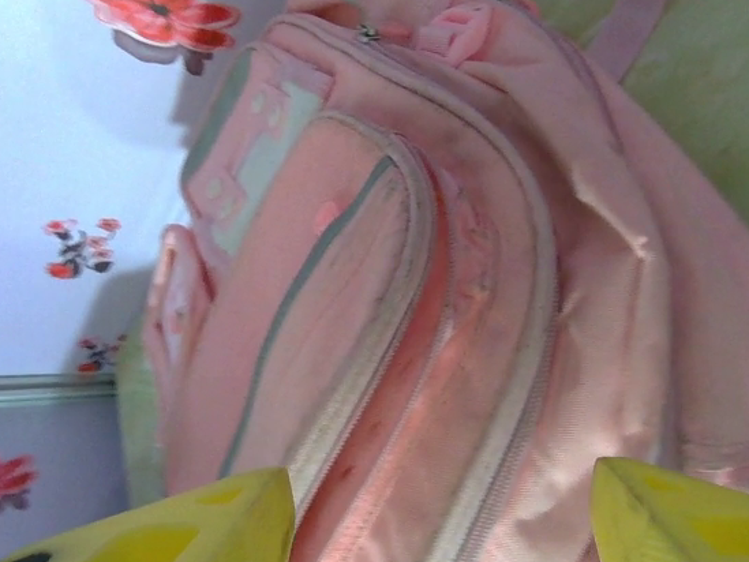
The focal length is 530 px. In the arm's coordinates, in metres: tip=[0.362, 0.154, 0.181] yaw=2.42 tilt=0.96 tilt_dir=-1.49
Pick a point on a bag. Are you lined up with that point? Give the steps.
Bag: at (449, 285)
Where the gripper would land, going straight down: (710, 424)
Gap right in the image: about -0.043 m
Gap up in the image: about 0.046 m
Image right, in the arm's axes = (cos(yaw), sin(yaw)) = (cos(2.42), sin(2.42)) = (-0.751, 0.661)
Image up, in the arm's axes = (-sin(yaw), cos(yaw)) = (-0.661, -0.751)
Move = gap right * image right + gap up * image up = -0.043 * (-0.751, 0.661) + 0.046 * (-0.661, -0.751) = (0.002, -0.063) m
Target = tip + move = (0.362, 0.154) + (0.002, -0.063) = (0.364, 0.091) m
Length of the move = sqrt(0.002^2 + (-0.063)^2) = 0.063 m
Lined up (within 0.02 m)? 0.063 >= 0.02, so no
